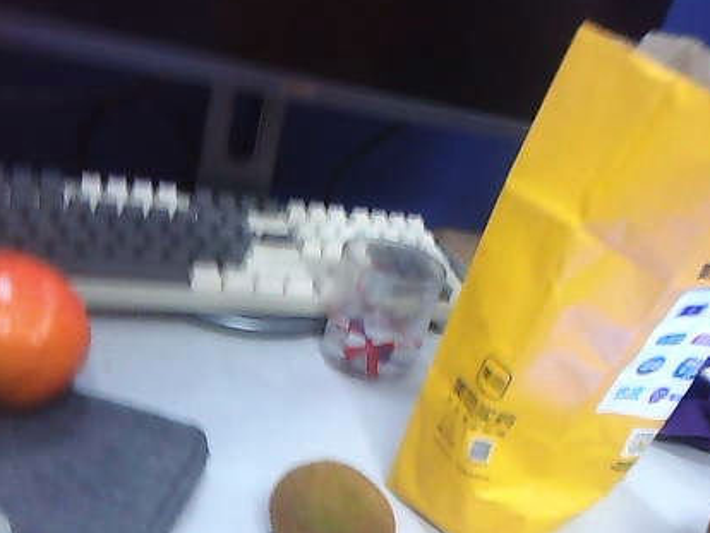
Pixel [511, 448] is 3.0 inches above the table.
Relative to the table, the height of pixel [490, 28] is 9.7 inches.
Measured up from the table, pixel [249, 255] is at 1.7 inches.
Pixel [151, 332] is 0.0 inches above the table.
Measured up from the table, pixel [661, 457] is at 0.0 inches.
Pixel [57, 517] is 0.9 inches above the table.
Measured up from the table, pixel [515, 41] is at 9.5 inches.
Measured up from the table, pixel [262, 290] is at 1.4 inches.
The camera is 11.8 inches above the table.
